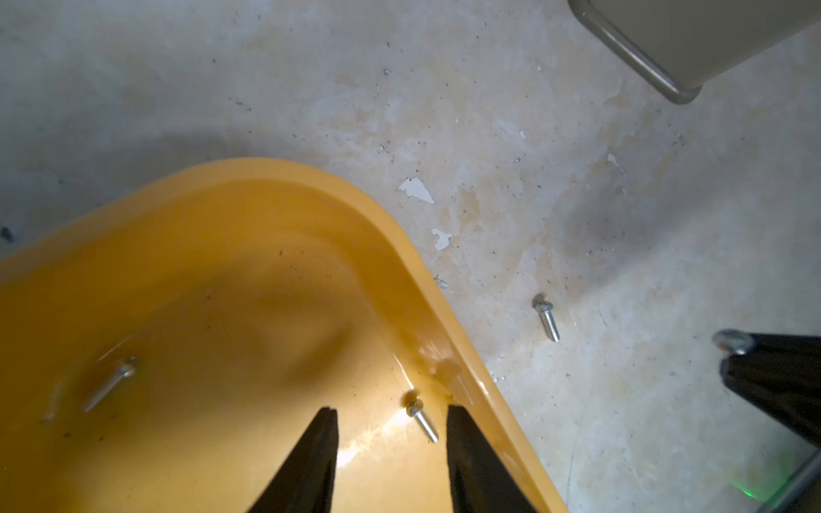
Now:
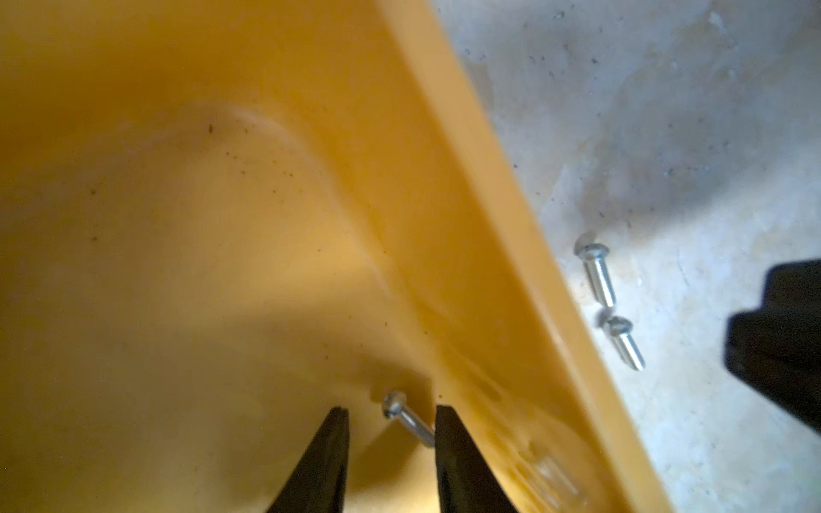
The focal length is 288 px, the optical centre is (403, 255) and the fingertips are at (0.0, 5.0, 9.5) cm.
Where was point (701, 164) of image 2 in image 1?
[609, 247]
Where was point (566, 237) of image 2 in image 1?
[527, 296]
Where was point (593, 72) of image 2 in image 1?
[539, 193]
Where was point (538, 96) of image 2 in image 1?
[506, 209]
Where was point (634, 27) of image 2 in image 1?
[562, 165]
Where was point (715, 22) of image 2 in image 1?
[611, 159]
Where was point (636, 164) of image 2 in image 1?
[569, 248]
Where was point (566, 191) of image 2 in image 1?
[526, 267]
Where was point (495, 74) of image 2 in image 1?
[479, 197]
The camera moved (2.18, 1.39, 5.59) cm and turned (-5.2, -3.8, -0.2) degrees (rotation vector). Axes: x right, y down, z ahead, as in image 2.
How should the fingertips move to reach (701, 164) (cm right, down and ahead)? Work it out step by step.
Match in image 1: (609, 247)
Lens distortion: small
With the camera's turn undone = (609, 247) rotated by (5.2, 3.8, 0.2) degrees = (641, 220)
Parallax in x = 641 - 701 = -60 px
Pixels from centre = 641 - 403 = 238 px
Depth = (focal length · move right - pixels from centre · move ahead) / parallax = (288 · 2.18 - 238 · 5.59) / (-60) = (627.84 - 1330.42) / (-60) = -702.58 / (-60) = 11.7 cm
Right of the camera ≈ 12.2 cm
Down from the camera ≈ -3.5 cm
Offset = (right, down, depth) - fingertips = (12.2, -3.5, 11.7) - (0.0, 5.0, 9.5) = (12.2, -8.5, 2.2) cm
Would the fingertips close on that exact spot? no
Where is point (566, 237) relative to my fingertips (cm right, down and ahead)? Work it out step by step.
Match in image 1: (527, 296)
Lens distortion: small, but non-square pixels can throw off triangulation
Depth by eye ≈ 10.7 cm
Right of the camera = (x - centre x) · depth / focal length = (566 - 403) · 10.7 / 288 = 6.1 cm
Down from the camera = (y - centre y) · depth / focal length = (237 - 255) · 10.7 / 288 = -0.7 cm
Offset = (right, down, depth) - fingertips = (6.1, -0.7, 10.7) - (0.0, 5.0, 9.5) = (6.1, -5.7, 1.2) cm
Would the fingertips close on that exact spot? no
